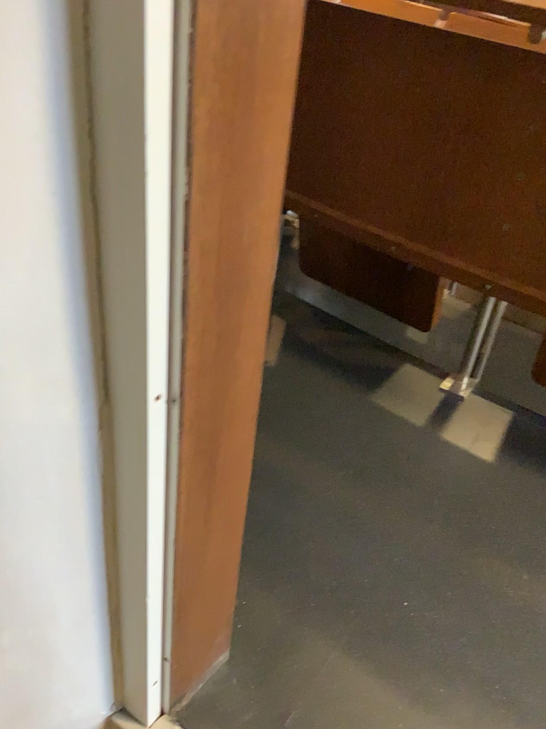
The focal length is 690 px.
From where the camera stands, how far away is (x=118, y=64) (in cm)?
42

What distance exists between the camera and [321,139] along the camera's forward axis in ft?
4.79

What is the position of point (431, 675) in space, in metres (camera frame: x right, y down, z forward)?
(0.22, 0.43, 0.96)

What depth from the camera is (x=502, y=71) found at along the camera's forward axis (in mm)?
1146

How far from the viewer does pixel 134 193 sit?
0.47 metres

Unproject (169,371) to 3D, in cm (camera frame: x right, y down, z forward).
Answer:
(-8, 1, 56)

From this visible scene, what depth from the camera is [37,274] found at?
1.61 ft

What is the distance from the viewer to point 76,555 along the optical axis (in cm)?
68

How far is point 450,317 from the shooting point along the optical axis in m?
2.44

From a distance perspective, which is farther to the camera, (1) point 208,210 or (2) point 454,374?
(2) point 454,374

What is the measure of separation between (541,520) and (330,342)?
2.05 feet

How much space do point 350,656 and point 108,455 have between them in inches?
21.2

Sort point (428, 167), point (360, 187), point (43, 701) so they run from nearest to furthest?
1. point (43, 701)
2. point (428, 167)
3. point (360, 187)

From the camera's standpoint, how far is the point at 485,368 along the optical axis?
6.76ft

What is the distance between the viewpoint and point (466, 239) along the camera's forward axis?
1.34 m

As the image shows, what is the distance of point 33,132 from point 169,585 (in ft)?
1.58

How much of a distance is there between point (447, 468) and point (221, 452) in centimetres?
75

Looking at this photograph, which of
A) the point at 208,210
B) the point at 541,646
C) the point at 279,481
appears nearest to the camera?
the point at 208,210

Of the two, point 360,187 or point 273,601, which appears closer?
point 273,601

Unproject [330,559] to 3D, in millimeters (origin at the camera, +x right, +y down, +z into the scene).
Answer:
(93, 310, 1102)

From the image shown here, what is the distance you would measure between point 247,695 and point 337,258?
1.08 meters

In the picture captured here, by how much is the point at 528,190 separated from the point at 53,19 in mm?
1002

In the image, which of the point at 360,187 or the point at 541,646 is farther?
the point at 360,187
